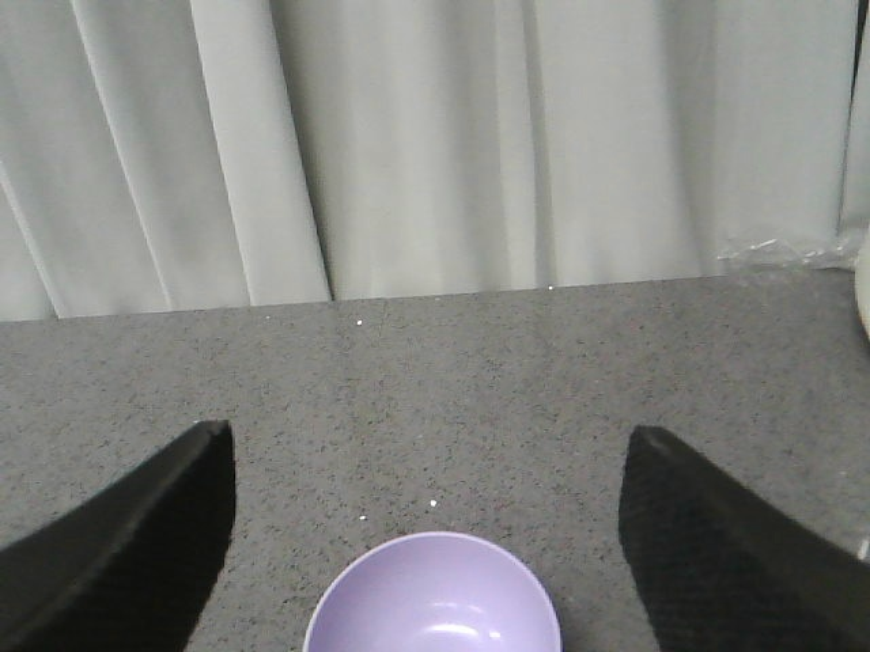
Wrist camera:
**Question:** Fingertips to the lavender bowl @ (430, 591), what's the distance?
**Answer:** 12.7 in

